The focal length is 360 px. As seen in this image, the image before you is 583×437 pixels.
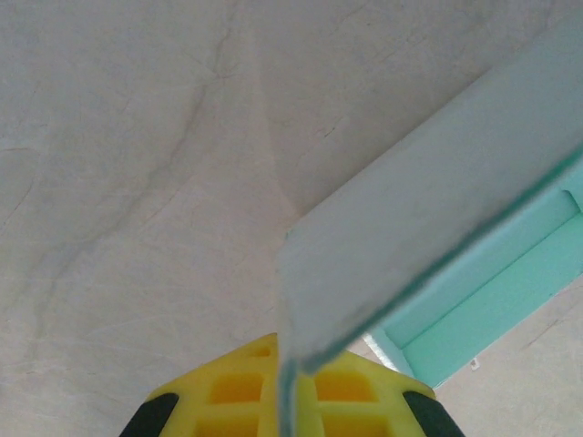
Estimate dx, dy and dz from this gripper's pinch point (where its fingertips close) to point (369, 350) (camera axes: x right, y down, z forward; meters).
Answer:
(0.050, 0.045, 0.126)

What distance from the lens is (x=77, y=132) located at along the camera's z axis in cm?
20.8

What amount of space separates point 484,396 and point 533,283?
8.6cm

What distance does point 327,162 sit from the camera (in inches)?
8.24

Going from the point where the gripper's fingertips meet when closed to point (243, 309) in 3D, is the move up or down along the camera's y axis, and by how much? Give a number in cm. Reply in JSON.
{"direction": "down", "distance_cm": 1.9}

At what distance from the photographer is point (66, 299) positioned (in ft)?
0.717

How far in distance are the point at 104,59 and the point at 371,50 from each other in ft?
0.503

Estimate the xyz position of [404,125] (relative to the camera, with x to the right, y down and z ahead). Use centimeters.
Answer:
(6.9, -5.5, 20.7)

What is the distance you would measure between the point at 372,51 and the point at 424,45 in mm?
30

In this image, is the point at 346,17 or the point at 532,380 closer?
the point at 346,17

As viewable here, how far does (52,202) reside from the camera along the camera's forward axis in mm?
213

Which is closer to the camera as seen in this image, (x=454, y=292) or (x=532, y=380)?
(x=454, y=292)

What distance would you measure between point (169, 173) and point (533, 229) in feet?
0.689

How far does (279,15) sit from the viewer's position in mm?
201

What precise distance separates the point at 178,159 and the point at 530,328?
237 millimetres

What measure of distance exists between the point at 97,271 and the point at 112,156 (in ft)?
0.232

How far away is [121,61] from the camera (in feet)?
0.670

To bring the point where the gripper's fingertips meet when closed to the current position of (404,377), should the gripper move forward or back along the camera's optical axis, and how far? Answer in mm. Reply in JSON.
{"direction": "back", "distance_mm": 25}

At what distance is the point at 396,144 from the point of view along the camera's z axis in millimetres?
205

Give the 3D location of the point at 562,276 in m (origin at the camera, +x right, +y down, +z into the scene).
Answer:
(0.143, 0.029, 0.183)

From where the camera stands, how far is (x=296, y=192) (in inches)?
8.31

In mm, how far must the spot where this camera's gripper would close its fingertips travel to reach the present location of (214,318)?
136

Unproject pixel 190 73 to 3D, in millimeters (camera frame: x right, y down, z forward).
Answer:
(-55, -84, 205)

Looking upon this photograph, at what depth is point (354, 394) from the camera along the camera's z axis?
7.2 cm

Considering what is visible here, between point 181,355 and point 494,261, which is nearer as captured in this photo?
point 494,261
